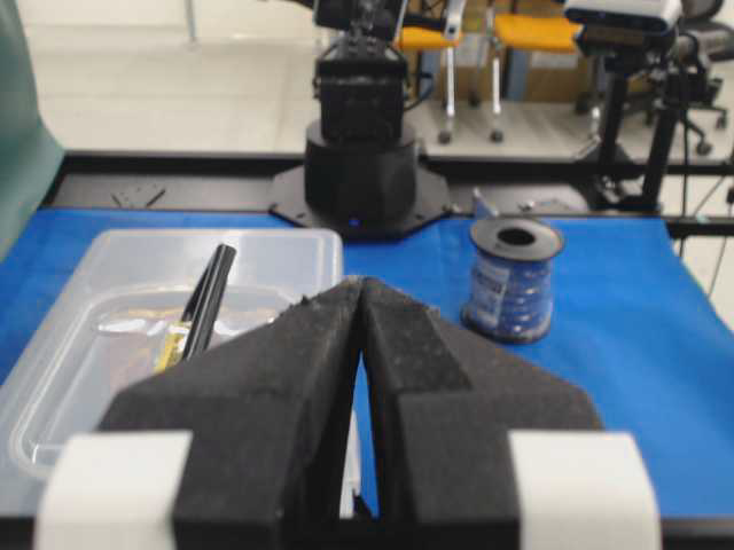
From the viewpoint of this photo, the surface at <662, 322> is 61 cm away.
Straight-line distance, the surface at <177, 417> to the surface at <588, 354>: 8 cm.
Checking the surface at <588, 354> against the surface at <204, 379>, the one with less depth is the surface at <204, 379>.
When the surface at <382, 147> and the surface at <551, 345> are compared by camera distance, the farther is the surface at <382, 147>.
